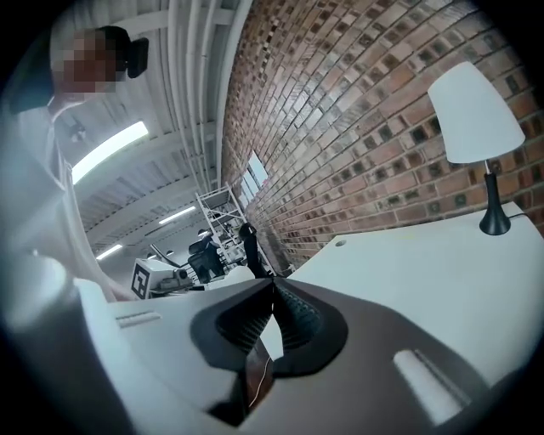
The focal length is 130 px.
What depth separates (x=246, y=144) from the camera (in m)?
1.159

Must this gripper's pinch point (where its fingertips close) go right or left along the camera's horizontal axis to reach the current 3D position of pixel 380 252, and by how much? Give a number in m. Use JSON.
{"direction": "right", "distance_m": 0.370}

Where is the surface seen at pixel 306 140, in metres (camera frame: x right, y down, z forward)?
(0.180, -0.400, 0.607)

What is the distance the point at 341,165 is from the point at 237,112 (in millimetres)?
1131

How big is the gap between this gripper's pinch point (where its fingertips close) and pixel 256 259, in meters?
1.332

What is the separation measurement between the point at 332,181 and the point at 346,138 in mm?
215

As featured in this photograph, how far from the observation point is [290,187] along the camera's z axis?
2.957ft

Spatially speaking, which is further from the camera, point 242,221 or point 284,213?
point 242,221

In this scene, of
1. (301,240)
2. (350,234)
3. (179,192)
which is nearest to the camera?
(350,234)

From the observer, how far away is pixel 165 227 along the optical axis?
351.8 centimetres

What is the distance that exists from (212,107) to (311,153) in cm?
209.4

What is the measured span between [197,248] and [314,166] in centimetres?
234.3

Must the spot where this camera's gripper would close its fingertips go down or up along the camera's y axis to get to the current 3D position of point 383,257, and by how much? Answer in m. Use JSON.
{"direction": "down", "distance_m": 0.077}

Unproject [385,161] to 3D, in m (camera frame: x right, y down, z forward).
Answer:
(0.409, -0.200, 0.352)

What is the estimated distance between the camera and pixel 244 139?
1151 millimetres

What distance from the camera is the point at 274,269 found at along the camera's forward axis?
233.4cm

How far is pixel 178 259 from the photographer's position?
3.711 metres

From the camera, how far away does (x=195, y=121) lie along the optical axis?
1387 mm

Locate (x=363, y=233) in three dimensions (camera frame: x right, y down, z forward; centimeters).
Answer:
(43.9, 8.2, 54.0)

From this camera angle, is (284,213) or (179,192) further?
(179,192)

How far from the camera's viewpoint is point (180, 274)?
0.566 feet

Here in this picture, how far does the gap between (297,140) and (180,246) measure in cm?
478.9

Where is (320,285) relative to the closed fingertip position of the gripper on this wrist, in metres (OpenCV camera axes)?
(0.167, 0.179, 0.279)

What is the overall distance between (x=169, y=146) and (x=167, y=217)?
9.575 ft

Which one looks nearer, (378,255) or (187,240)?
(378,255)

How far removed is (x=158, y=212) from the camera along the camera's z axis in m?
3.432

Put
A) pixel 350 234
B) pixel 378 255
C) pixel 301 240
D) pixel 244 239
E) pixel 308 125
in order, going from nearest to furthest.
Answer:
pixel 378 255, pixel 308 125, pixel 350 234, pixel 301 240, pixel 244 239
